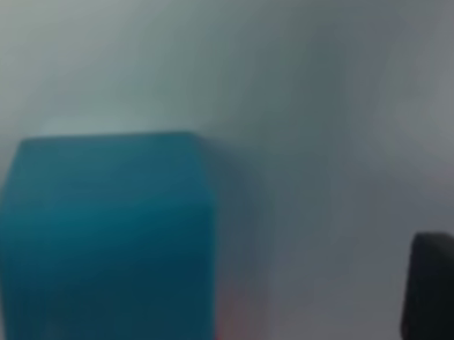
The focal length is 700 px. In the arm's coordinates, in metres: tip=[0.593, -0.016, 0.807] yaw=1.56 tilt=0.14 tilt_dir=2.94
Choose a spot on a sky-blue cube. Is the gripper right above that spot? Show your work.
Sky-blue cube: at (103, 259)
Where the gripper would land: (148, 272)
Offset right in the picture ≈ -0.007 m
Offset up in the picture ≈ 0.003 m
Picture right, in the arm's axes = (cos(yaw), sin(yaw)) = (cos(1.56), sin(1.56)) = (0.011, 1.000)
Picture up, in the arm's axes = (-sin(yaw), cos(yaw)) = (-1.000, 0.011)
Move = offset right × picture right + offset up × picture up = -0.007 × (0.011, 1.000) + 0.003 × (-1.000, 0.011) = (-0.003, -0.007) m
Target = tip + move = (0.593, -0.016) + (-0.003, -0.007) = (0.590, -0.023) m
Distance to move = √((-0.003)² + (-0.007)²) = 0.008 m
Lined up (within 0.02 m)? 0.008 < 0.02, so yes
